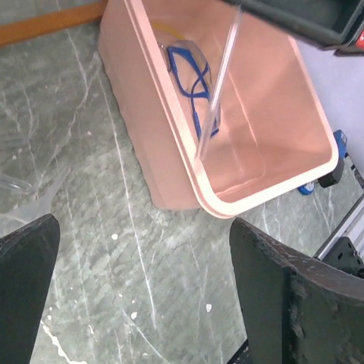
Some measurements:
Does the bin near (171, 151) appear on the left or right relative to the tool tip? Right
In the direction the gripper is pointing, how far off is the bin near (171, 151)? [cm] 14.5 cm
